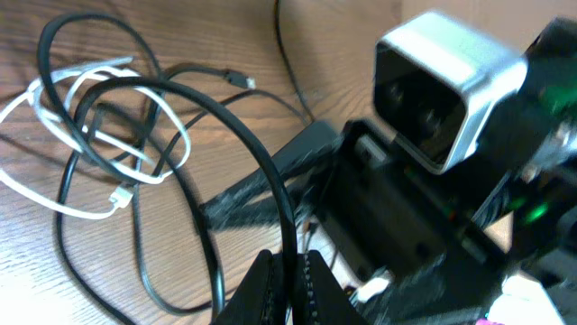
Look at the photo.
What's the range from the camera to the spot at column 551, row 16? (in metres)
0.637
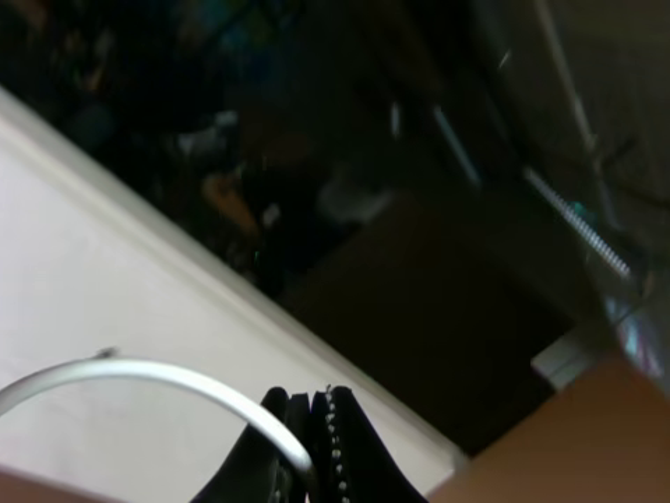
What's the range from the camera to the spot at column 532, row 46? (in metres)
2.385
